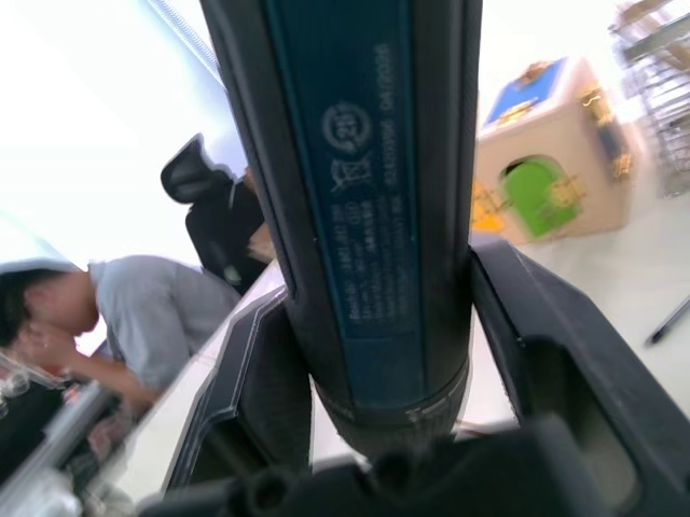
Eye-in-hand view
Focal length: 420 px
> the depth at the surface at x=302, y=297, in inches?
Approximately 2.7in.
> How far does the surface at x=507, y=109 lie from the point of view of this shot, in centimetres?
37.1cm or so.
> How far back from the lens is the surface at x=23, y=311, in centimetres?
Approximately 91.3cm.
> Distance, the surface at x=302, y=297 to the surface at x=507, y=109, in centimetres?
About 36.4cm.
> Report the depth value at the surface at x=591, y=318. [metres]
Depth: 0.060m.
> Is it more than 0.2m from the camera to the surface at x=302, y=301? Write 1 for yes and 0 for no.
0
